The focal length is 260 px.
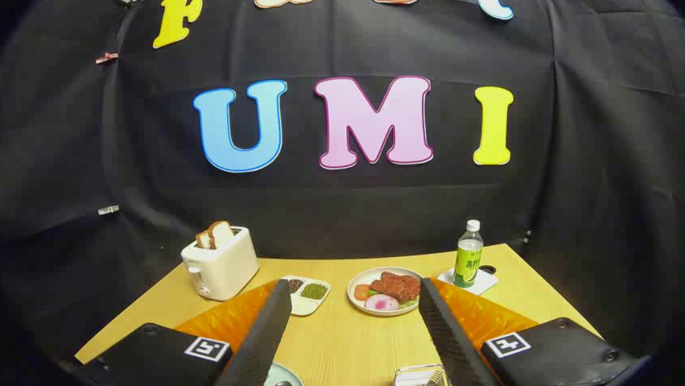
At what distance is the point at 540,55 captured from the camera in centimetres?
70.3

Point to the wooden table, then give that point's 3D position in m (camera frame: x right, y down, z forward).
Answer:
[350, 363], at (0.010, 0.375, 0.405)

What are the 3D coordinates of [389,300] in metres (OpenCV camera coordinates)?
(0.112, 0.302, 0.586)

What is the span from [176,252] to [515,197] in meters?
1.436

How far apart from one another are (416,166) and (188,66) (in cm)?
93.5

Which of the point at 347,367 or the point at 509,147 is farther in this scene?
the point at 509,147

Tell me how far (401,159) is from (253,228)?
594mm

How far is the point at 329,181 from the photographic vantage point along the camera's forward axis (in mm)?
865

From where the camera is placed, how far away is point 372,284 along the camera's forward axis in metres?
0.654

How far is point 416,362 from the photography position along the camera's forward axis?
38.5cm

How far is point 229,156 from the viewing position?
84.7 cm

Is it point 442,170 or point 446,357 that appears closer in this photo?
point 446,357

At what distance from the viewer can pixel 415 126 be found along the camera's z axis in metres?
0.805

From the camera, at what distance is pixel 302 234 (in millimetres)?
920

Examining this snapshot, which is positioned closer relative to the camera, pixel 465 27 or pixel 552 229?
pixel 465 27

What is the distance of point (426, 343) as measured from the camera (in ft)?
1.430

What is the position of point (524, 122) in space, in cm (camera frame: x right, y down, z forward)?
(68.5, -29.6, 79.0)

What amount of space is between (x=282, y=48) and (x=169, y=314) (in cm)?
97.9
